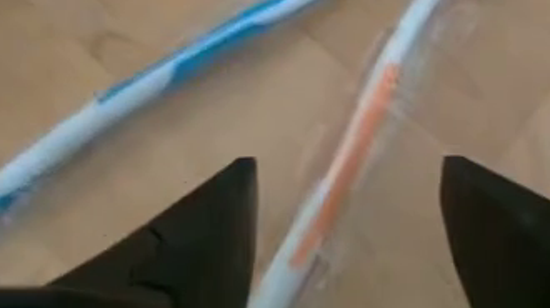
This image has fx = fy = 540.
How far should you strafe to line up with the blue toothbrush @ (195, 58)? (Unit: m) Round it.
0.04 to the left
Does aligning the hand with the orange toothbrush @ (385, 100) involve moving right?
yes
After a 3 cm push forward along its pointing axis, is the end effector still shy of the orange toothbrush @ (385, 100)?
yes
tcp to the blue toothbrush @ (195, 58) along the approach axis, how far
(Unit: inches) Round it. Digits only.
2
